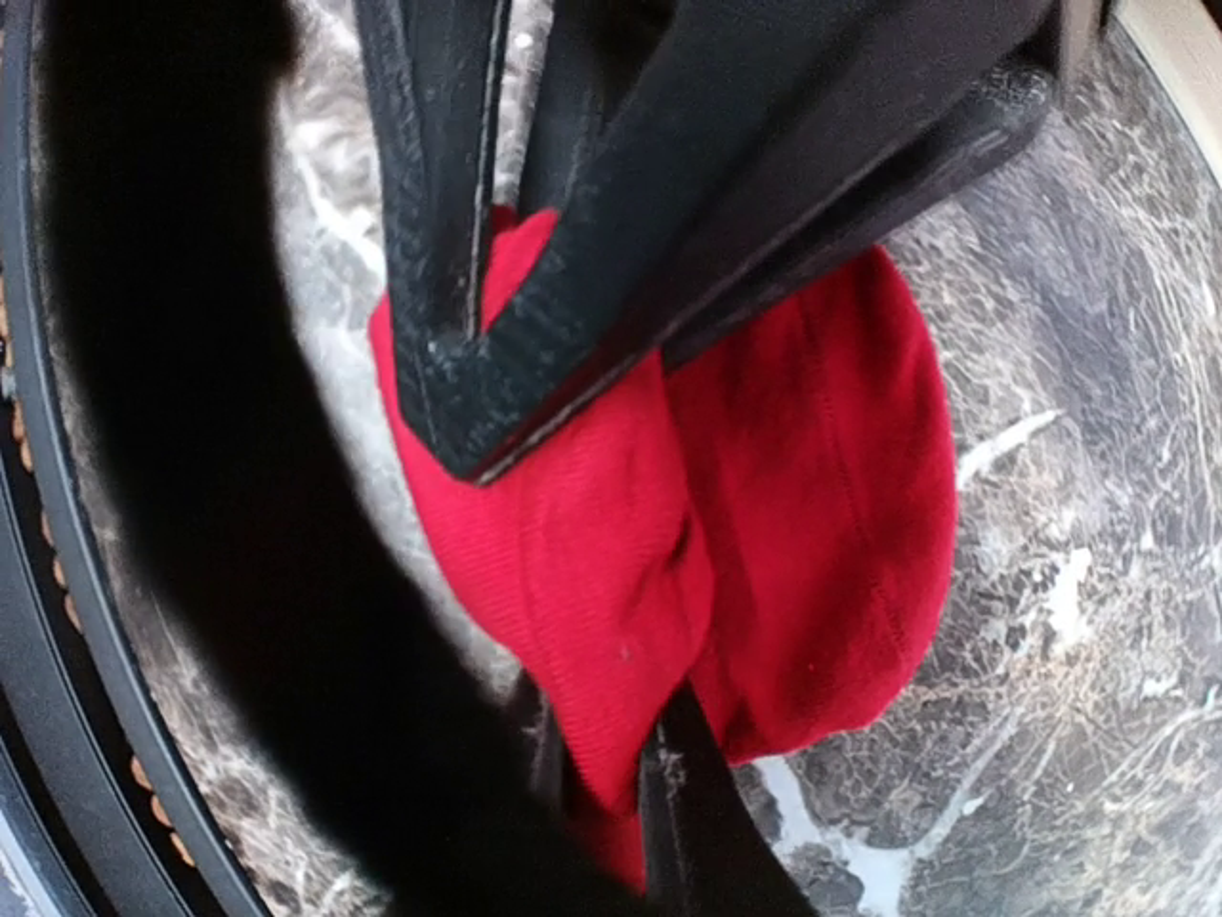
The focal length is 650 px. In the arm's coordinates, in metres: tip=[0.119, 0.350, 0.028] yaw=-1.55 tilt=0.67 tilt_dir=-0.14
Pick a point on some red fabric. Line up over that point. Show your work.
Red fabric: pixel (736, 526)
Where the gripper would land: (601, 693)
Gap right in the image ≈ 0.021 m
Gap up in the image ≈ 0.021 m
Image right, in the arm's axes = (cos(yaw), sin(yaw)) = (cos(-1.55), sin(-1.55)) = (0.021, -1.000)
Image up, in the arm's axes = (-sin(yaw), cos(yaw)) = (1.000, 0.021)
Move = gap right * image right + gap up * image up = 0.021 * (0.021, -1.000) + 0.021 * (1.000, 0.021) = (0.021, -0.021) m
Goal = tip + move = (0.119, 0.350) + (0.021, -0.021) = (0.140, 0.329) m
Length of the move = sqrt(0.021^2 + (-0.021)^2) = 0.030 m
Lined up before moving (within 0.02 m)? 0.030 >= 0.02, so no
